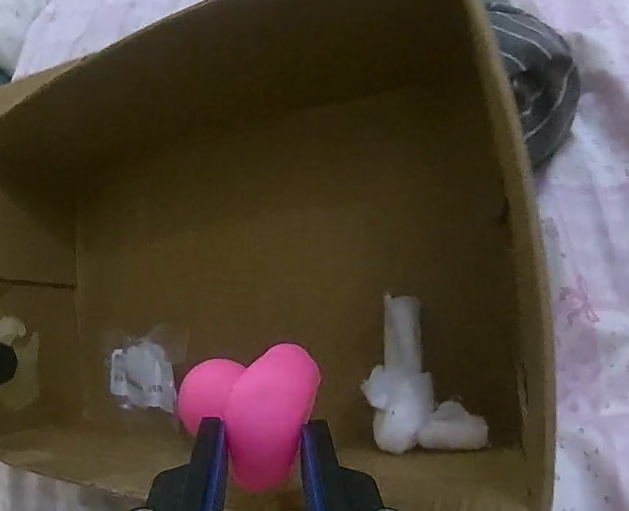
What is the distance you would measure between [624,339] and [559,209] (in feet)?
0.240

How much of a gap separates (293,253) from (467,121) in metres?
0.111

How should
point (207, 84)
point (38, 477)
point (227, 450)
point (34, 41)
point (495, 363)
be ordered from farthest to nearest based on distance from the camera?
1. point (34, 41)
2. point (38, 477)
3. point (207, 84)
4. point (495, 363)
5. point (227, 450)

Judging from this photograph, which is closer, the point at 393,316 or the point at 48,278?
the point at 393,316

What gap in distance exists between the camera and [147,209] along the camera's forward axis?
0.277m

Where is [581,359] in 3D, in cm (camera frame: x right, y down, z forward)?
(12.2, 4.3, 18.2)

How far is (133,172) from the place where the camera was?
0.286 meters

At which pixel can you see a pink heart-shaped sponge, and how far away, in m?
(262, 398), 0.113 m

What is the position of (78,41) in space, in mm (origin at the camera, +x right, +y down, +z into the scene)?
(-294, -290, 503)

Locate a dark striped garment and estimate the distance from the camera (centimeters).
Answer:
(534, 89), 22.0 centimeters

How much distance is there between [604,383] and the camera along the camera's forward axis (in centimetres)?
17.3

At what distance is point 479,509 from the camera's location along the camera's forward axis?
0.364 feet

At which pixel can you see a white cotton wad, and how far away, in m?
[409, 390], 0.181 m

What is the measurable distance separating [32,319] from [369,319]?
207 mm

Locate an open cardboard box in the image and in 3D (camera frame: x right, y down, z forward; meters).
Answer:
[526,217], at (0.057, -0.011, 0.115)

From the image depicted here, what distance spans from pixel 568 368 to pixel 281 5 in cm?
19.0

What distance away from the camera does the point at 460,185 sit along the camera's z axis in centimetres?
21.0

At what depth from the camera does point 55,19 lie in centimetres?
52.4

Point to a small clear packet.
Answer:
[142, 375]

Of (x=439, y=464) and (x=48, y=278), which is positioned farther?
(x=48, y=278)

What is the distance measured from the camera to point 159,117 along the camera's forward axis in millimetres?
235

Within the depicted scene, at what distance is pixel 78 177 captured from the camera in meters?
0.296
